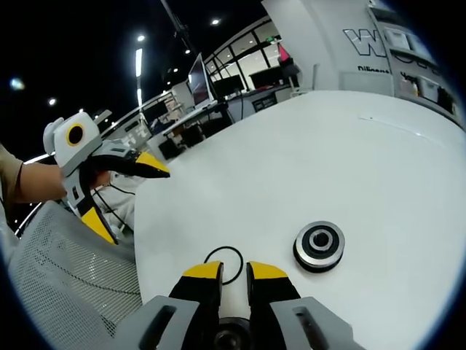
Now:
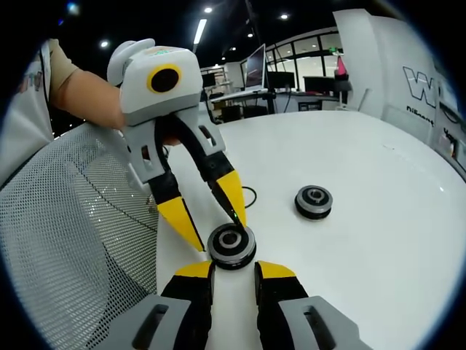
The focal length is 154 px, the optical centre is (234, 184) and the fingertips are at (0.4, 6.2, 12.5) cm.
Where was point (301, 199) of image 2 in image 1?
[304, 252]
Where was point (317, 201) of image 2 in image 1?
[324, 252]
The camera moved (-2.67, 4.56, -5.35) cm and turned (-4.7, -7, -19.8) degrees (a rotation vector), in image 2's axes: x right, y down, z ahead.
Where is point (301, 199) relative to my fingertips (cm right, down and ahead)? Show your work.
Match in image 1: (304, 252)
Lens distortion: too large to triangulate
Depth by eye: about 15.1 cm
Right of the camera: about 7.0 cm
Down from the camera: about 1.5 cm
Offset = (right, down, depth) - fingertips = (7.0, 1.5, 15.1) - (0.4, 6.2, 12.5) = (6.6, -4.7, 2.6) cm
If I closed now, would that point be between the fingertips? no
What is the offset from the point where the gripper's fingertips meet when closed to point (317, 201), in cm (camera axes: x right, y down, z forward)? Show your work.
Match in image 1: (324, 252)
Lens distortion: too large to triangulate
Depth by eye: about 14.4 cm
Right of the camera: about 8.6 cm
Down from the camera: about 1.7 cm
Offset = (right, down, depth) - fingertips = (8.6, 1.7, 14.4) - (0.4, 6.2, 12.5) = (8.2, -4.5, 1.9) cm
If I closed now, would that point be between the fingertips? no
